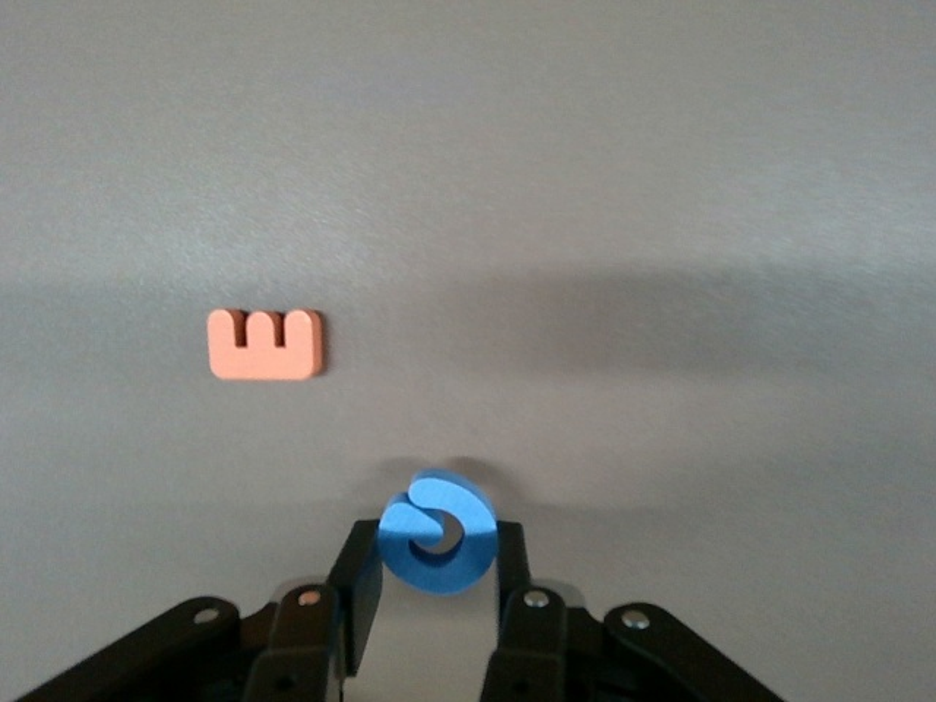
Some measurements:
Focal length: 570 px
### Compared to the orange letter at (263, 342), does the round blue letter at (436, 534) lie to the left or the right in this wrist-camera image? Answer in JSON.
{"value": "right"}

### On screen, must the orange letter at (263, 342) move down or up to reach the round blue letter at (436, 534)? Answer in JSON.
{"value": "down"}

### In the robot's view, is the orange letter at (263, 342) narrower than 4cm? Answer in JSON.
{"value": true}

